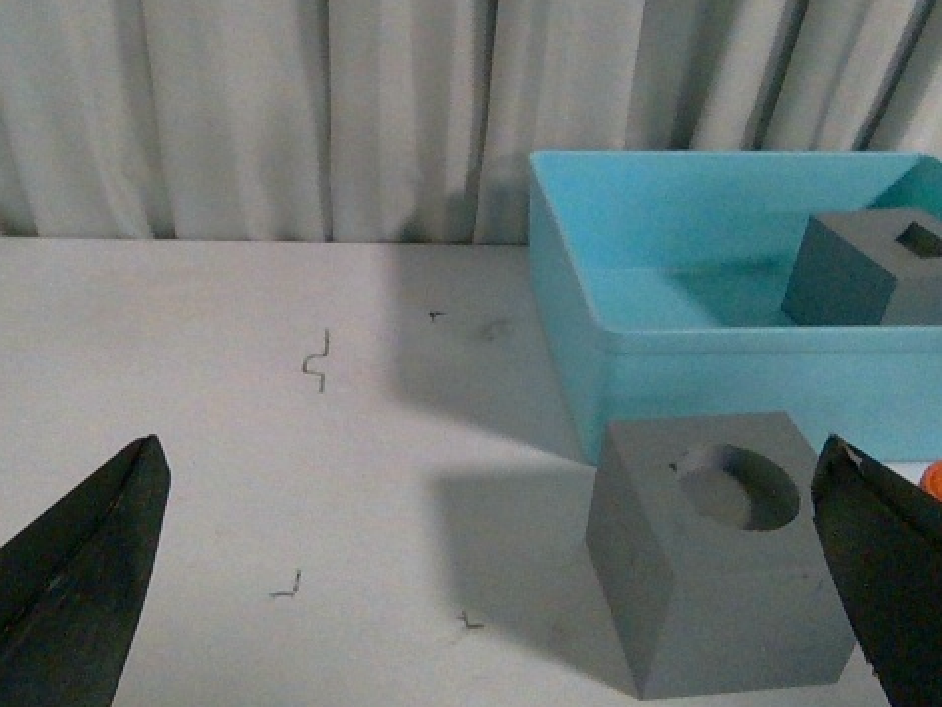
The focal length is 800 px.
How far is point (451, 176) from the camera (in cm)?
64.5
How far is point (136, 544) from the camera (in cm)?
9.0
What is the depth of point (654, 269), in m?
0.645
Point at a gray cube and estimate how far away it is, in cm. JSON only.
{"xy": [901, 267], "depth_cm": 49.3}
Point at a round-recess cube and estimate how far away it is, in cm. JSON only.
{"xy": [723, 576], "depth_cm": 30.0}
